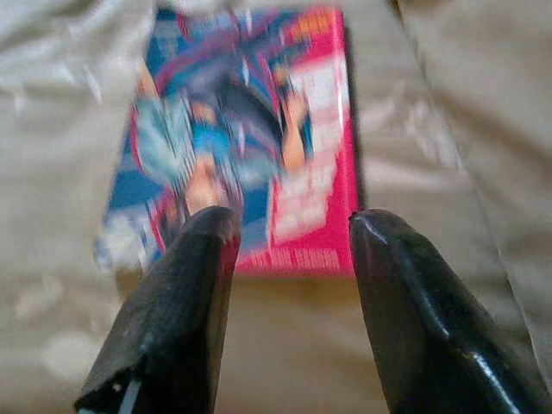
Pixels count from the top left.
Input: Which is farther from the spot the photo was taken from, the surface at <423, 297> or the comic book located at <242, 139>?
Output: comic book located at <242, 139>
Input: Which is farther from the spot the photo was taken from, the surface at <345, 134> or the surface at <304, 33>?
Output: surface at <304, 33>
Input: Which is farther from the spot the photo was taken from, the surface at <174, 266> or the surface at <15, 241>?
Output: surface at <15, 241>
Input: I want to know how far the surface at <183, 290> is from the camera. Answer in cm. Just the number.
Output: 6.1
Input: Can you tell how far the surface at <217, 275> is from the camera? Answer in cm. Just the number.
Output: 6.7
